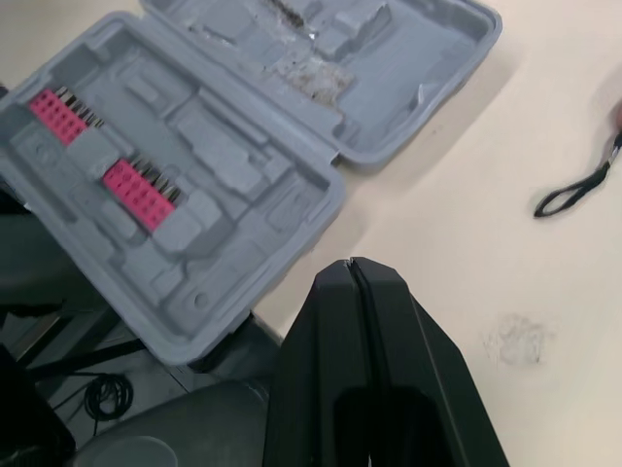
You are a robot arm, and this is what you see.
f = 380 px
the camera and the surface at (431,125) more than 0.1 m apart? yep
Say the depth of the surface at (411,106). ~0.207 m
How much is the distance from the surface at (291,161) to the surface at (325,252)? ~0.051 m
